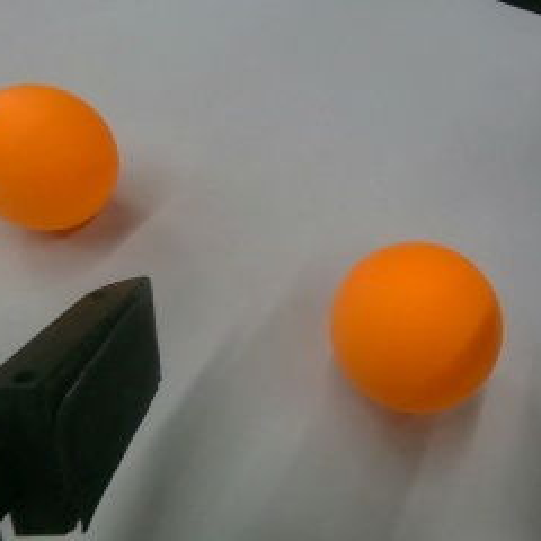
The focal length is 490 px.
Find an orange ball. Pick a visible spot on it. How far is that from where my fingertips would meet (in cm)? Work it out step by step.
Where the fingertips would meet: at (348, 303), depth ≈ 11.4 cm
Orange ball: at (418, 314), depth ≈ 10.1 cm
Forward = object depth - fingertip depth = 10.1 - 11.4 = -1.3 cm
Right of the fingertips ≈ 1.3 cm
Down from the fingertips ≈ 0.2 cm
Distance = √(forward² + right² + down²) = √((-1.3)² + 1.3² + 0.2²) = 1.8 cm
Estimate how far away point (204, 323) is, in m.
0.136
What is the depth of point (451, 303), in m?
0.101
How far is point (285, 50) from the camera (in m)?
0.234
